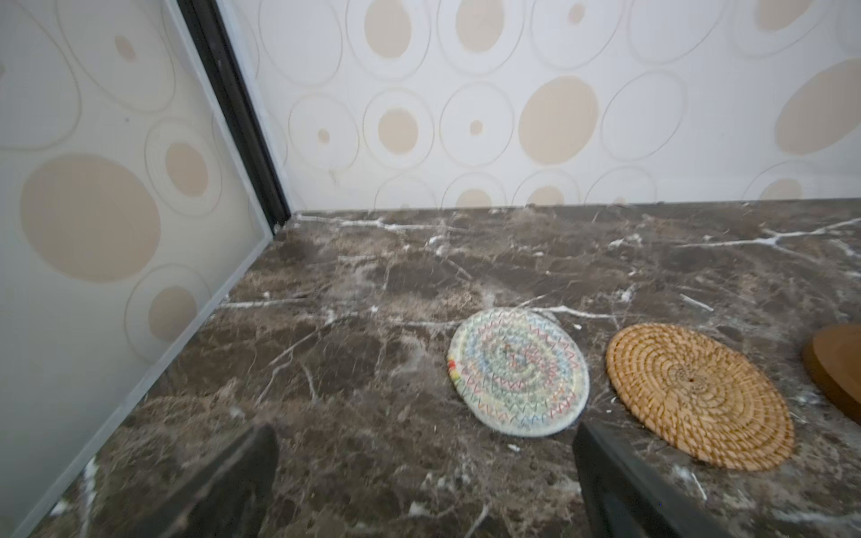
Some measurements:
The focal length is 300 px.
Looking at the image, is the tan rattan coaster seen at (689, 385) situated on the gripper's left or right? For the tan rattan coaster seen at (689, 385), it's right.
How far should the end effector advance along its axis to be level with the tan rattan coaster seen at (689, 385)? Around 9.4 cm to go.
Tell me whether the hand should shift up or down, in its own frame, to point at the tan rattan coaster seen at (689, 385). In the gripper's own frame, the vertical direction toward the tan rattan coaster seen at (689, 385) is down.
